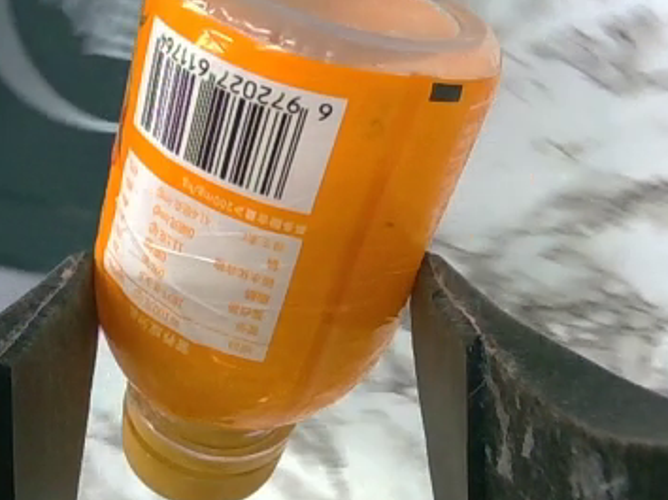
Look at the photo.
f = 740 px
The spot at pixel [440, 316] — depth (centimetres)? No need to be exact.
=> about 12 centimetres
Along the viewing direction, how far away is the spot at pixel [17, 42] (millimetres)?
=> about 279 millimetres
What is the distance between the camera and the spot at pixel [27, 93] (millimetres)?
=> about 289 millimetres
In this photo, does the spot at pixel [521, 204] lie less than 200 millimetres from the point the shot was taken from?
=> no
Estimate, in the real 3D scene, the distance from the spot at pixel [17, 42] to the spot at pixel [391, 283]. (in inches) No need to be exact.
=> about 9 inches
